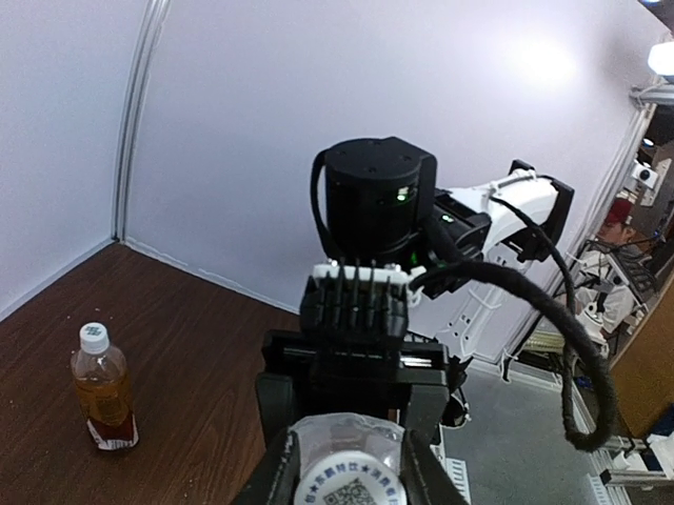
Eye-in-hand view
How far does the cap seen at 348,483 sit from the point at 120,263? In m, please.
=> about 0.77 meters
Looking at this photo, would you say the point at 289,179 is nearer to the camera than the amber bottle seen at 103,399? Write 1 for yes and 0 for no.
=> 0
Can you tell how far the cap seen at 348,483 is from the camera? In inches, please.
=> about 3 inches
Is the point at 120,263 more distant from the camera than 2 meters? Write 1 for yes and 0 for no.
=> 0
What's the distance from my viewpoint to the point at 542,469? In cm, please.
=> about 54 centimeters
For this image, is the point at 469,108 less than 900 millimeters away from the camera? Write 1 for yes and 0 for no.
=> 1
